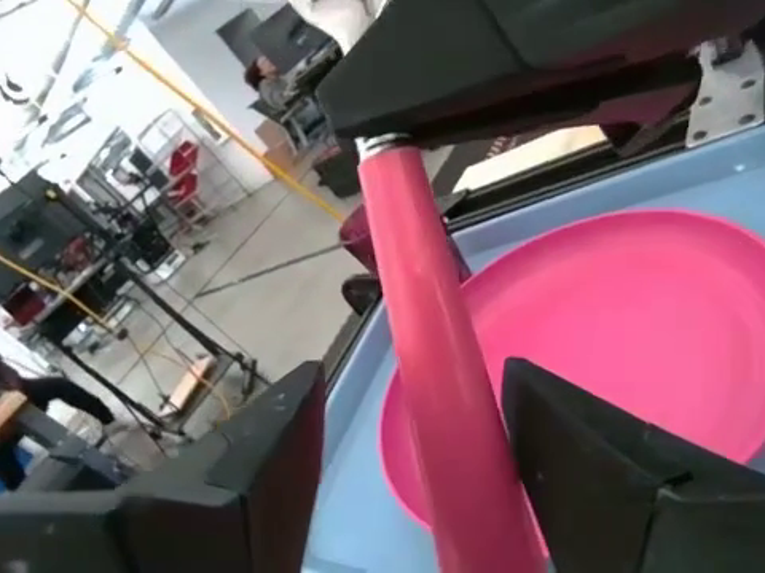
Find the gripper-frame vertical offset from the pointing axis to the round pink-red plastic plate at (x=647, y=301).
Down: 6.0 centimetres.

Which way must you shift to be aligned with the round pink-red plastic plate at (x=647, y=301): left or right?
Right.

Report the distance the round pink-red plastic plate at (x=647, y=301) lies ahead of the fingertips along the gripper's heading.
20.3 centimetres.

